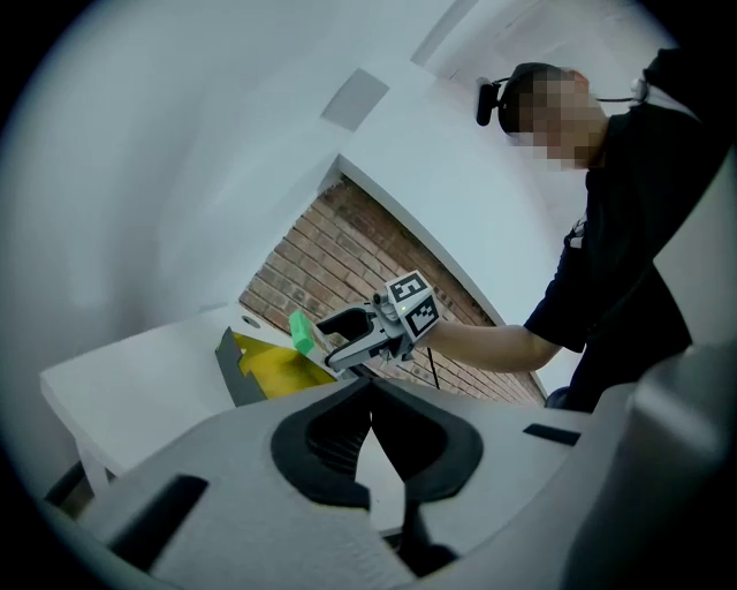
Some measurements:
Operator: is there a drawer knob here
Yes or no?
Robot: No
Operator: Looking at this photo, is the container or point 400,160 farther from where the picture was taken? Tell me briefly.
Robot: That would be point 400,160.
